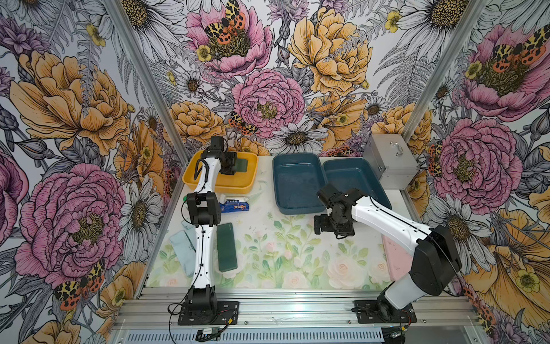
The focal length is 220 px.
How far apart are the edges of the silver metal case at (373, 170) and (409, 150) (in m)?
0.198
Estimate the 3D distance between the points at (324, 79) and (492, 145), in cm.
63.3
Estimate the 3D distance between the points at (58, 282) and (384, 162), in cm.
118.9
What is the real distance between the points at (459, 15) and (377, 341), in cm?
115.1
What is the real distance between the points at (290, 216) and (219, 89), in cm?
65.4
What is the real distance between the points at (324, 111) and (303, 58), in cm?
26.7
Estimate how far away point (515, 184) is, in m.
0.628
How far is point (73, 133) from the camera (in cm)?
59.2
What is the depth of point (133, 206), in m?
0.828
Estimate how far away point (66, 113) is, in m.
0.572
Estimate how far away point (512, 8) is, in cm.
62.8
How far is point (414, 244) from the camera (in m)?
0.464
